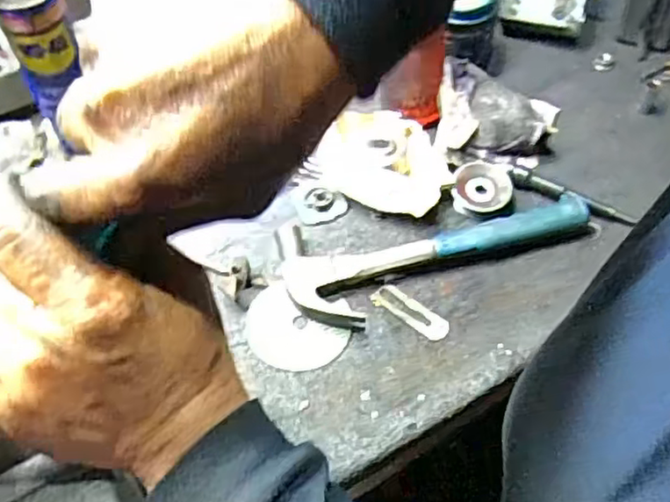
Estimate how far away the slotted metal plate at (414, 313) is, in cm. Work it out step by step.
Edge pixels: (376, 290), (447, 335)
Real size ≈ 8.9 cm
Size in the image = √((447 − 376)² + (335 − 290)²) = 84 px
Focal length ≈ 650 px
Distance = focal length × real size / size in the image = 650 × 8.9 / 84 = 68.9 cm
